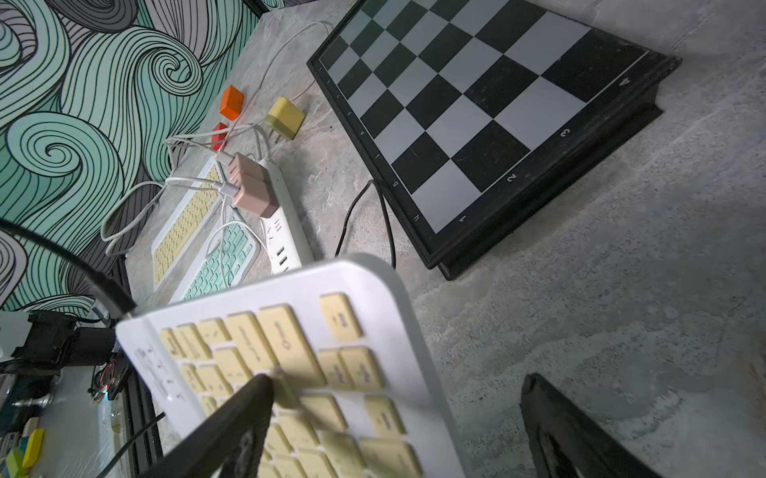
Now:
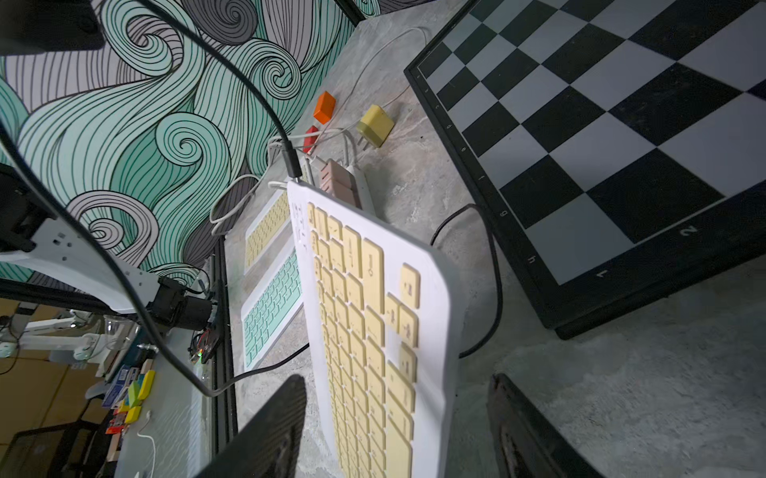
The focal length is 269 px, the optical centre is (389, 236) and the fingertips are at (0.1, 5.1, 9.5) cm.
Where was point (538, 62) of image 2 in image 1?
[415, 54]
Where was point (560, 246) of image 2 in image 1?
[435, 203]
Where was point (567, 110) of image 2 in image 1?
[437, 94]
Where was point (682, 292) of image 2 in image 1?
[521, 227]
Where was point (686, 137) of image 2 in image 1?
[508, 110]
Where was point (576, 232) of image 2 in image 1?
[445, 190]
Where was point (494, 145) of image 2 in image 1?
[386, 127]
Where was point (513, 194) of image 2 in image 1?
[401, 167]
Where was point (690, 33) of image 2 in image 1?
[511, 32]
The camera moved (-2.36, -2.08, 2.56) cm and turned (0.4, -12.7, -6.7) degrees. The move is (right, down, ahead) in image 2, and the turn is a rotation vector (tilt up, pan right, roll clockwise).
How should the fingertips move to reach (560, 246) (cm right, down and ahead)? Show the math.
Same point in image 1: (435, 203)
Lens distortion: small
With the camera's turn undone = (435, 203) rotated by (-0.4, 12.7, 6.7) degrees = (503, 212)
Parallax in x = 503 - 560 = -57 px
Pixels from centre = 503 - 389 = 114 px
Depth = (focal length * move right - pixels from centre * move ahead) / parallax = (269 * (-2.36) - 114 * 2.56) / (-57) = (-634.84 - 291.84) / (-57) = -926.68 / (-57) = 16.3 cm
Right of the camera = (x - centre x) * depth / focal length = (560 - 389) * 16.3 / 269 = 10.4 cm
Down from the camera = (y - centre y) * depth / focal length = (246 - 236) * 16.3 / 269 = 0.6 cm
From the fingertips = (right, down, depth) - fingertips = (10.4, 0.6, 16.3) - (0.1, 5.1, 9.5) = (10.3, -4.5, 6.8) cm
Would the fingertips close on that exact spot? no
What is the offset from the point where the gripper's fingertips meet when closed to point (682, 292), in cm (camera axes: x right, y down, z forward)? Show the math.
Same point in image 1: (521, 227)
Lens distortion: small
With the camera's turn undone = (521, 227) rotated by (-0.4, 12.7, 6.7) degrees = (606, 249)
Parallax in x = 606 - 682 = -76 px
Pixels from centre = 606 - 389 = 217 px
Depth = (focal length * move right - pixels from centre * move ahead) / parallax = (269 * (-2.36) - 217 * 2.56) / (-76) = (-634.84 - 555.52) / (-76) = -1190.36 / (-76) = 15.7 cm
Right of the camera: about 17.1 cm
Down from the camera: about 3.1 cm
From the fingertips = (right, down, depth) - fingertips = (17.1, 3.1, 15.7) - (0.1, 5.1, 9.5) = (17.0, -2.0, 6.2) cm
Would the fingertips close on that exact spot? no
